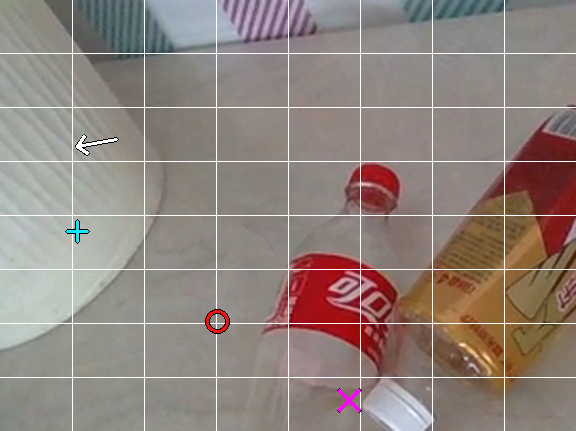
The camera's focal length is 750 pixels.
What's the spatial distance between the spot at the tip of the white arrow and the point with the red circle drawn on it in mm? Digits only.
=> 154
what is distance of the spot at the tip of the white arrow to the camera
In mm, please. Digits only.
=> 527
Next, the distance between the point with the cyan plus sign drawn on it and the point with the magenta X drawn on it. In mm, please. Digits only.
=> 255
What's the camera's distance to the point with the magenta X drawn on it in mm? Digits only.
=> 365
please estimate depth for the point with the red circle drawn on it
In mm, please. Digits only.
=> 481
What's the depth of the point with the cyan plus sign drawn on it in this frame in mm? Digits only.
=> 535
